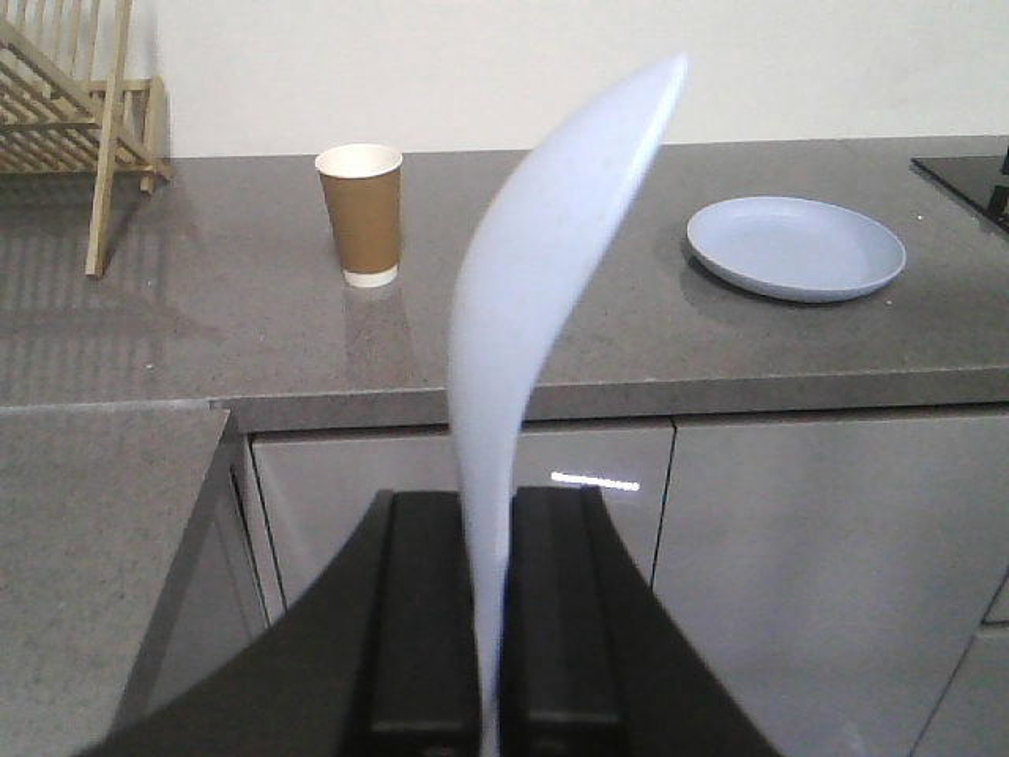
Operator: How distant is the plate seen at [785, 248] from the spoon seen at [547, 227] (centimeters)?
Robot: around 84.8 cm
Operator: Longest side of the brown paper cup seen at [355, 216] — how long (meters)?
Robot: around 0.148 m
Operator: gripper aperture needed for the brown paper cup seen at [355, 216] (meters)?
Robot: around 0.069 m
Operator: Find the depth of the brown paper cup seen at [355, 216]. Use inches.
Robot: around 30.1 in
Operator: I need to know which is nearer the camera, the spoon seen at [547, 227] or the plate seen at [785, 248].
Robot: the spoon
